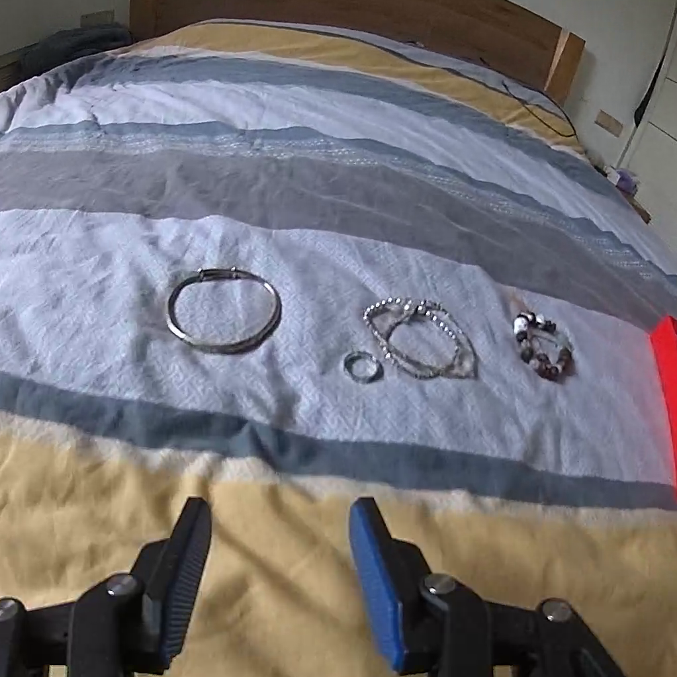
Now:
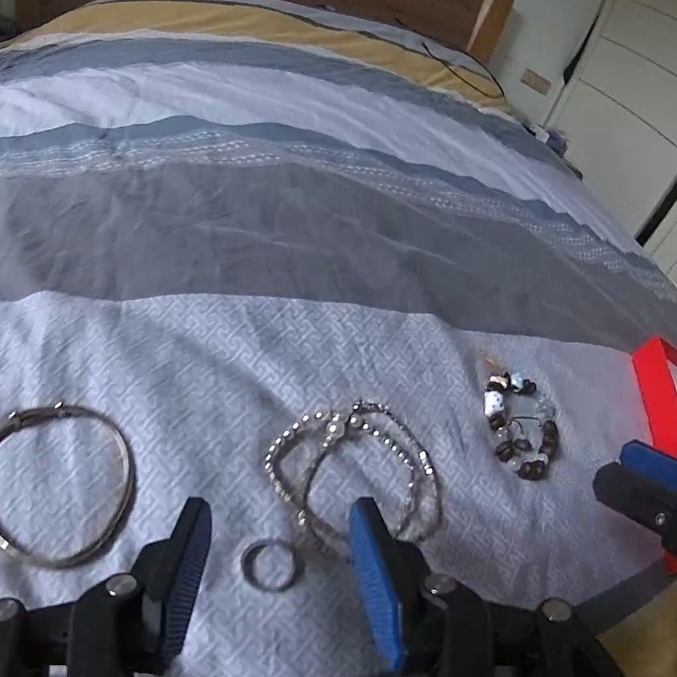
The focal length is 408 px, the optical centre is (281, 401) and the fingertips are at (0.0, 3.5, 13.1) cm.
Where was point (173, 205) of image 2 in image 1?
[303, 183]
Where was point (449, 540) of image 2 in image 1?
[481, 387]
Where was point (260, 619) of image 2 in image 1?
[354, 394]
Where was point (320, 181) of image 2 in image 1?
[406, 182]
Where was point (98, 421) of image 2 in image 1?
[259, 282]
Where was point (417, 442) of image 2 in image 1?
[462, 331]
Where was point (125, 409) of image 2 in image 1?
[277, 276]
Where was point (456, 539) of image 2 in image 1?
[487, 389]
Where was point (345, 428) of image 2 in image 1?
[414, 311]
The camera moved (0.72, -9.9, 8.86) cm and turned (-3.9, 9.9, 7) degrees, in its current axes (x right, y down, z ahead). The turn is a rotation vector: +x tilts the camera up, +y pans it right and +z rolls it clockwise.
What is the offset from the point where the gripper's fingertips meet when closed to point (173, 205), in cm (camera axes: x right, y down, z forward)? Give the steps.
Same point in image 1: (303, 183)
Lens distortion: too large to triangulate
Depth ~ 24.3 cm
Right of the camera ~ -7.2 cm
Down from the camera ~ -13.1 cm
From the fingertips = (right, down, depth) - fingertips = (-7.2, -13.1, 24.3) - (0.0, 3.5, 13.1) = (-7.2, -16.6, 11.2) cm
Would the fingertips close on that exact spot? no
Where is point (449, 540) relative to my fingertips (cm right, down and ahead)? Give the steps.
Same point in image 1: (481, 387)
Lens distortion: too large to triangulate
Depth ~ 16.1 cm
Right of the camera ~ 7.4 cm
Down from the camera ~ 6.1 cm
From the fingertips = (right, down, depth) - fingertips = (7.4, 6.1, 16.1) - (0.0, 3.5, 13.1) = (7.4, 2.6, 3.0) cm
Would the fingertips close on that exact spot? no
